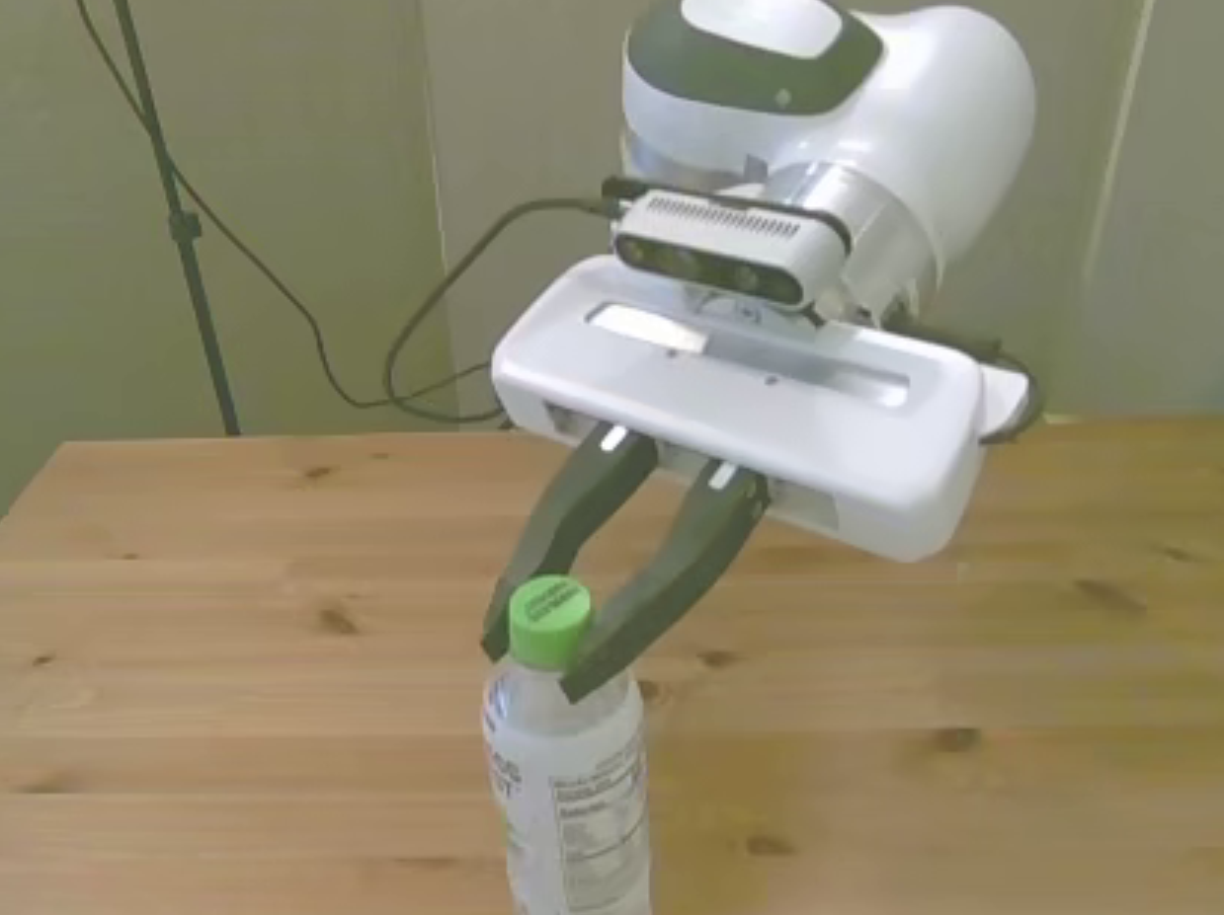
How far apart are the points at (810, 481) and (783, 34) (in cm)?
20.1
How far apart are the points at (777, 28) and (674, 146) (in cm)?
6.3
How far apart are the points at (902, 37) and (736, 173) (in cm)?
9.0
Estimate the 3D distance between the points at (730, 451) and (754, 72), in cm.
16.7
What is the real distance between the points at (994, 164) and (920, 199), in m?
0.046
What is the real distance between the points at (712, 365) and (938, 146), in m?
0.130
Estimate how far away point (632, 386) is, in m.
0.453
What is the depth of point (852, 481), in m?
0.393
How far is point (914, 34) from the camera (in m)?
0.498
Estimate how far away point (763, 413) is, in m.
0.424
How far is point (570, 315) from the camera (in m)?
0.491
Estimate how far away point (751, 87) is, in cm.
47.4
